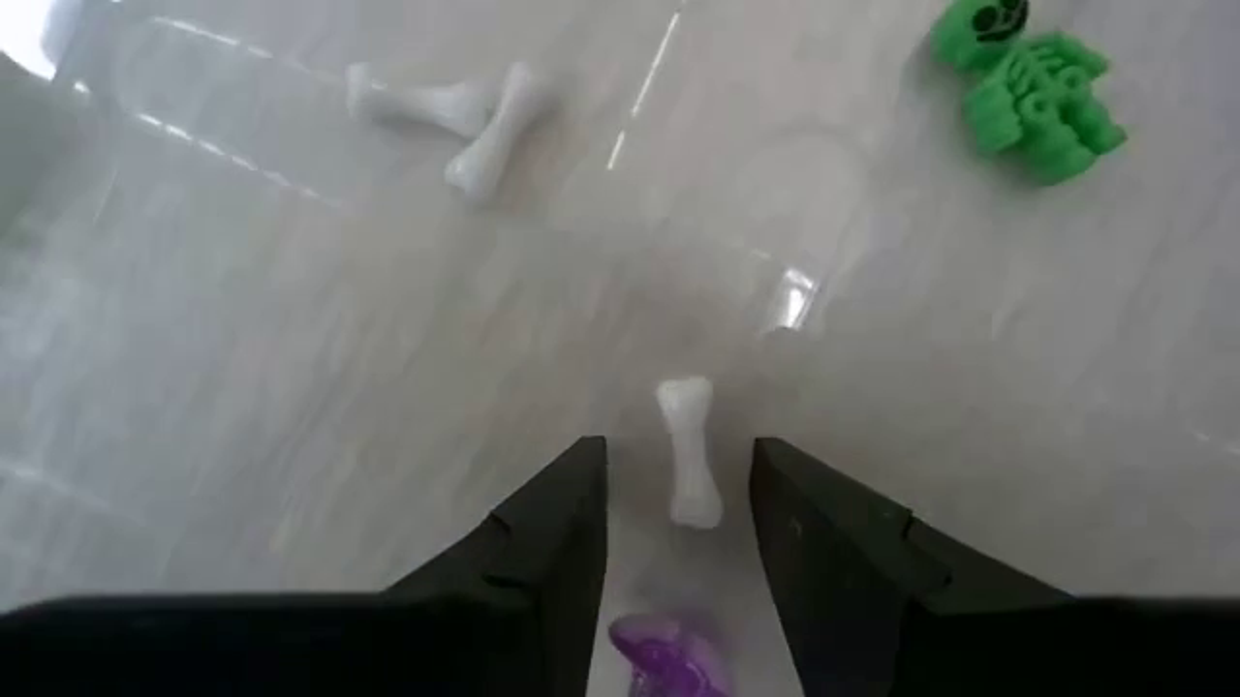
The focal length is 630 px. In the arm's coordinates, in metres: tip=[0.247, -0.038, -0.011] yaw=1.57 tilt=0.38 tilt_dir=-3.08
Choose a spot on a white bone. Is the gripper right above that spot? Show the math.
White bone: pixel (682, 455)
Spot straight below the gripper: (683, 463)
Offset right in the picture ≈ 0.000 m
Offset up in the picture ≈ 0.002 m
Picture right, in the arm's axes = (cos(yaw), sin(yaw)) = (cos(1.57), sin(1.57)) = (0.001, 1.000)
Picture up, in the arm's axes = (-sin(yaw), cos(yaw)) = (-1.000, 0.001)
Move = offset right × picture right + offset up × picture up = 0.000 × (0.001, 1.000) + 0.002 × (-1.000, 0.001) = (-0.002, 0.000) m
Goal = tip + move = (0.247, -0.038) + (-0.002, 0.000) = (0.245, -0.038) m
Distance to move = √((-0.002)² + 0.000²) = 0.002 m
Lined up (within 0.02 m)? 0.002 < 0.02, so yes
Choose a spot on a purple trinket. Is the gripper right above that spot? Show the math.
Purple trinket: pixel (667, 657)
Spot straight below the gripper: (683, 463)
Offset right in the picture ≈ -0.003 m
Offset up in the picture ≈ -0.031 m
Picture right, in the arm's axes = (cos(yaw), sin(yaw)) = (cos(1.57), sin(1.57)) = (0.001, 1.000)
Picture up, in the arm's axes = (-sin(yaw), cos(yaw)) = (-1.000, 0.001)
Move = offset right × picture right + offset up × picture up = -0.003 × (0.001, 1.000) + (-0.031) × (-1.000, 0.001) = (0.031, -0.003) m
Goal = tip + move = (0.247, -0.038) + (0.031, -0.003) = (0.278, -0.041) m
Distance to move = √(0.031² + (-0.003)²) = 0.031 m
Lined up (within 0.02 m)? 0.031 ≥ 0.02, so no
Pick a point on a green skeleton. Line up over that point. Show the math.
Green skeleton: pixel (1025, 95)
Spot straight below the gripper: (683, 463)
Offset right in the picture ≈ 0.053 m
Offset up in the picture ≈ 0.059 m
Picture right, in the arm's axes = (cos(yaw), sin(yaw)) = (cos(1.57), sin(1.57)) = (0.001, 1.000)
Picture up, in the arm's axes = (-sin(yaw), cos(yaw)) = (-1.000, 0.001)
Move = offset right × picture right + offset up × picture up = 0.053 × (0.001, 1.000) + 0.059 × (-1.000, 0.001) = (-0.059, 0.053) m
Goal = tip + move = (0.247, -0.038) + (-0.059, 0.053) = (0.188, 0.015) m
Distance to move = √((-0.059)² + 0.053²) = 0.079 m
Lined up to begin with (within 0.02 m)? 0.079 ≥ 0.02, so no
